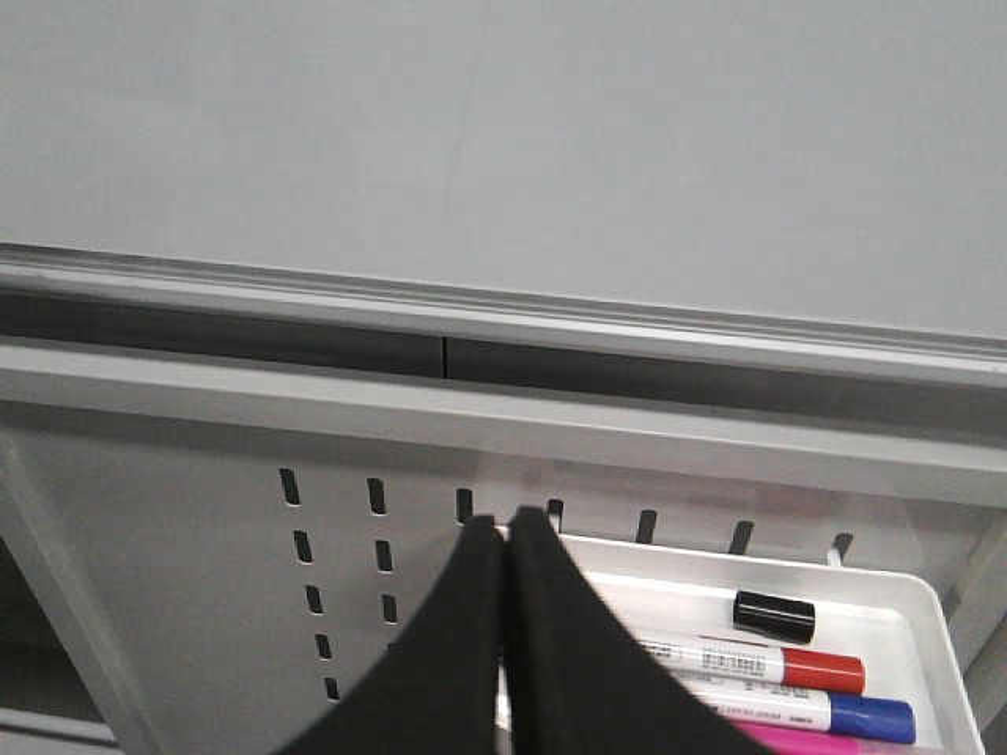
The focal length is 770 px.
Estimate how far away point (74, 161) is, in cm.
26.3
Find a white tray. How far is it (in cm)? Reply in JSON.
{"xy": [897, 606], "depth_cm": 34.3}
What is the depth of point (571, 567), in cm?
9.4
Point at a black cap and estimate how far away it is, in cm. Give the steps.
Location: (773, 615)
Endpoints: (731, 611), (813, 624)
Size in the image = √((813 - 731)² + (624 - 611)²) = 83 px
Physical size ≈ 3.4 cm
Distance from the camera = focal length × physical size / size in the image = 770 × 3.4 / 83 = 31.5 cm
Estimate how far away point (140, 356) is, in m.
0.315
